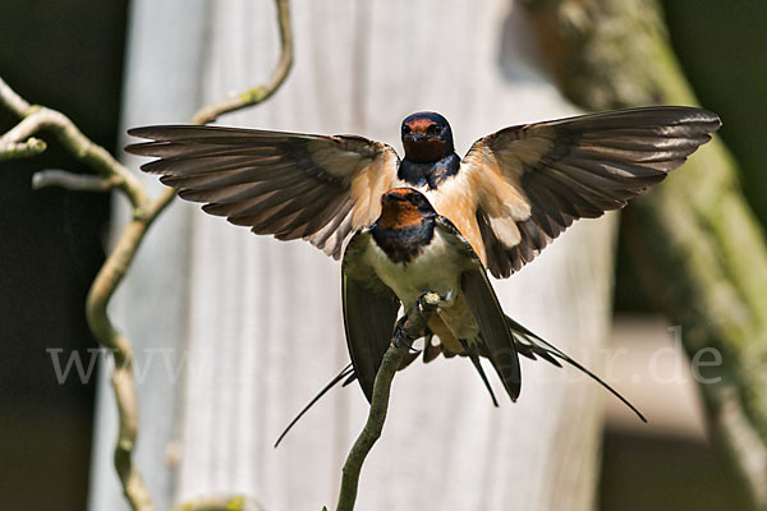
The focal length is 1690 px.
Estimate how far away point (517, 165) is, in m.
0.712
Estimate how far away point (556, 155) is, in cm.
69.8
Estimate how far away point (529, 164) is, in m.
0.708
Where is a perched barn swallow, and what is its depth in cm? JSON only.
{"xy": [468, 188], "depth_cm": 70.6}
